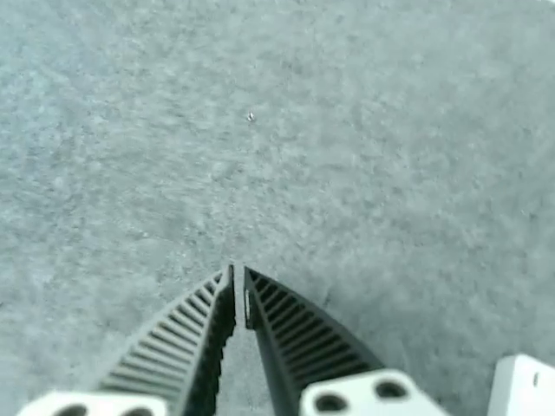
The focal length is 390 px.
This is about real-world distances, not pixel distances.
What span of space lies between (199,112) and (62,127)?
3.18 inches

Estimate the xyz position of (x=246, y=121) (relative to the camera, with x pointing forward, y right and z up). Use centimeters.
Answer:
(24.9, -1.9, 5.5)

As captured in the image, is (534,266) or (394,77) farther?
(394,77)

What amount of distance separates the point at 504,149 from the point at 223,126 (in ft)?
0.600

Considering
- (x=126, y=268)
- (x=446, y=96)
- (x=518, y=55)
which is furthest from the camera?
(x=518, y=55)

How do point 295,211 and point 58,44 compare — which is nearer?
point 295,211

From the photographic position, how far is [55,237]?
20.6 centimetres

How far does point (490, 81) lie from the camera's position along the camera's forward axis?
0.930 feet

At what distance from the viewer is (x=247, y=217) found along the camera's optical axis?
22.0 cm

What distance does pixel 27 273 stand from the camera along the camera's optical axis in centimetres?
19.7

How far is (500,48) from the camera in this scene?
0.300 m

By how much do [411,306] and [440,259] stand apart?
0.033 m

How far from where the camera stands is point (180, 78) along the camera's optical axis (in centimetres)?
25.9

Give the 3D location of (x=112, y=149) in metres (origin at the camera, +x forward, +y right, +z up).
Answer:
(0.231, -0.096, 0.034)

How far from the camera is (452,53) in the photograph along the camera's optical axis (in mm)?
292

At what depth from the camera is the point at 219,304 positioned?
0.355 ft

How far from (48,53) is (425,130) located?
253 mm

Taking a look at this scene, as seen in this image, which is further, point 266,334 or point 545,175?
point 545,175

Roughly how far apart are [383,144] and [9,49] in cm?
25.3

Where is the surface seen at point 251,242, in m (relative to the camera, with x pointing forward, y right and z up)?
(0.214, -0.013, -0.019)

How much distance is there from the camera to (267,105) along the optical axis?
10.06 inches

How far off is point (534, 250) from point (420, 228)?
0.067 metres

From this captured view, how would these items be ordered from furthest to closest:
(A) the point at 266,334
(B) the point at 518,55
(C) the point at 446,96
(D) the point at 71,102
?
(B) the point at 518,55, (C) the point at 446,96, (D) the point at 71,102, (A) the point at 266,334
